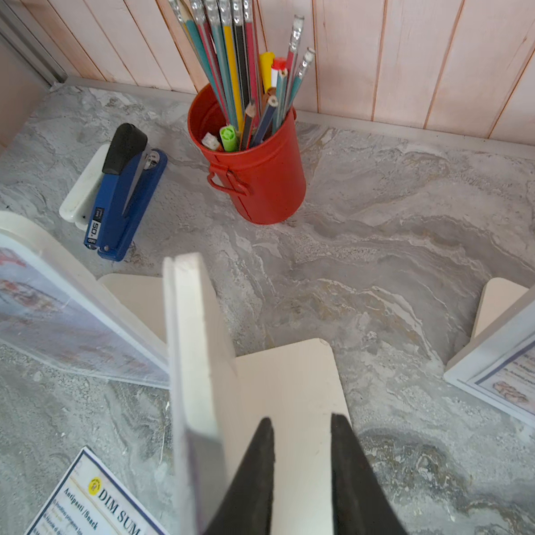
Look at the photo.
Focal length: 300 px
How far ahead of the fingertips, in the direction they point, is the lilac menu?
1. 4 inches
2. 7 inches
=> 1
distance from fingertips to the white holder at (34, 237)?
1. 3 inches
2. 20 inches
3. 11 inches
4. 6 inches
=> 4
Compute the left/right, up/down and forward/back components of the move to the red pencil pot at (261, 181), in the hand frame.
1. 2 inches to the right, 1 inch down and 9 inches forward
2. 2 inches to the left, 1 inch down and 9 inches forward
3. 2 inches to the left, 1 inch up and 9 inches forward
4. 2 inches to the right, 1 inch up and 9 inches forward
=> 3
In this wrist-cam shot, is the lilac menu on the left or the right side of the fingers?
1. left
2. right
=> 1
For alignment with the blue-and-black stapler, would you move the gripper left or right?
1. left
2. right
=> 1
